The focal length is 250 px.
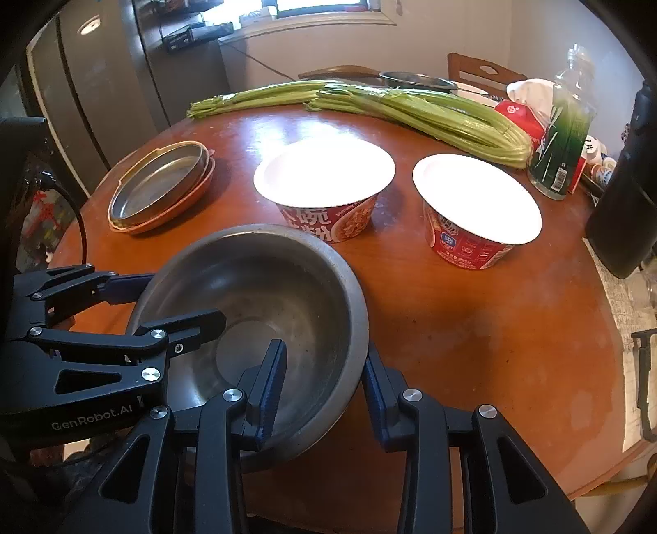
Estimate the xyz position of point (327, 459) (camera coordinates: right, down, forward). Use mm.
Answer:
(2, 101, 117)

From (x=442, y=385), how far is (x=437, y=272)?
8.7 centimetres

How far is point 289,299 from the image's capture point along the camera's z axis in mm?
164

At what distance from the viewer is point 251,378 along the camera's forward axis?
0.295ft

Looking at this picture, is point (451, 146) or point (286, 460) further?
point (451, 146)

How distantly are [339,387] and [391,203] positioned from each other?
0.19 metres

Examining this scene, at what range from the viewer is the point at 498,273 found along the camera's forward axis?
6.87 inches

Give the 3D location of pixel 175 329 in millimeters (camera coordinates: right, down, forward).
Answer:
(-75, 24, 110)

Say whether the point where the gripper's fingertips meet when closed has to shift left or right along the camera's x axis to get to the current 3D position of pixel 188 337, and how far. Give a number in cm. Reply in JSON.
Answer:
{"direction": "left", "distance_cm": 6.7}

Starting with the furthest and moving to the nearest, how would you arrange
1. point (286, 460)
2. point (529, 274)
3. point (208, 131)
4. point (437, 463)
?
point (208, 131) → point (529, 274) → point (286, 460) → point (437, 463)

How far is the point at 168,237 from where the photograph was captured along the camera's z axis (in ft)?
0.77

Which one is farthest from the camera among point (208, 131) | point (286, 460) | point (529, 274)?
point (208, 131)

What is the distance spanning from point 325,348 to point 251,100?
0.59 meters

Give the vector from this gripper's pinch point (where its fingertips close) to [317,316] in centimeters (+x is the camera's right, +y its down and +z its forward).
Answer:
(-0.5, -1.5, 2.1)

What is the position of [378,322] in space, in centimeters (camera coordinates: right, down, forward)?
(3.6, 2.7, 16.4)

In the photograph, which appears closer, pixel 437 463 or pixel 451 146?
pixel 437 463

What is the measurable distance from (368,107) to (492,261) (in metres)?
0.34

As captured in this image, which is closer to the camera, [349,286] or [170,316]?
[349,286]

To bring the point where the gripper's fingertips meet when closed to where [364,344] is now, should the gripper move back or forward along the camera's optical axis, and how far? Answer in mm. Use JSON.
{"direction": "back", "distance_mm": 21}

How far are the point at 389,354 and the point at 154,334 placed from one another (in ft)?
0.43

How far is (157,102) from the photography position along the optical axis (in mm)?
644

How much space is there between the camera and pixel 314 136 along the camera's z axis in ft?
1.10

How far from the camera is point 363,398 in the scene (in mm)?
136

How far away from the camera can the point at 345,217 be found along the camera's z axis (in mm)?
173

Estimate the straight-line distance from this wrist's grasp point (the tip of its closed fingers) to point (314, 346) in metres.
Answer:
0.02

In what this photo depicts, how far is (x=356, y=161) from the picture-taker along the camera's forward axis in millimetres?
199

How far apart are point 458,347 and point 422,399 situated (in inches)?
3.60
